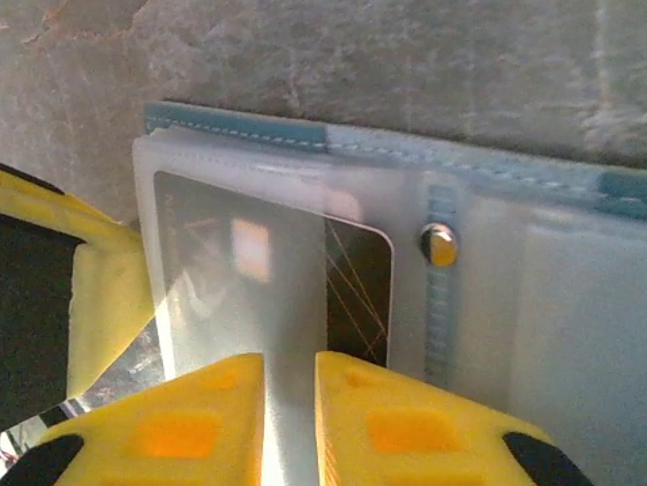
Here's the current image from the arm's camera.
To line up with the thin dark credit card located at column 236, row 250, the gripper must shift left.
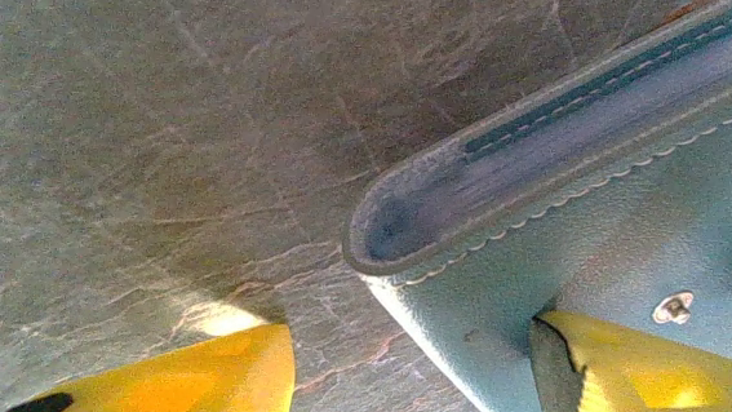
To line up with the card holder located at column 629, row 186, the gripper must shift right.
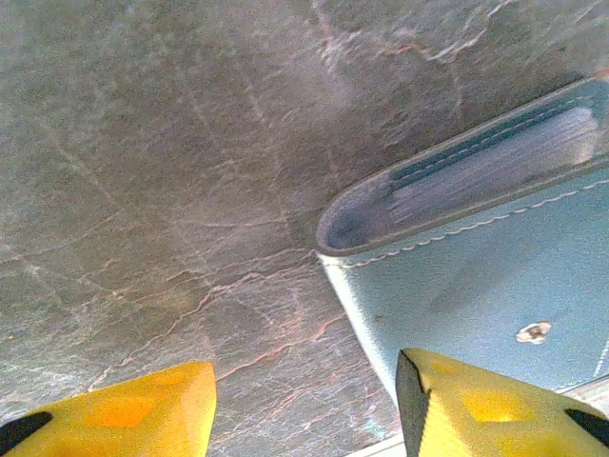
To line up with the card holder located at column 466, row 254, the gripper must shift right.
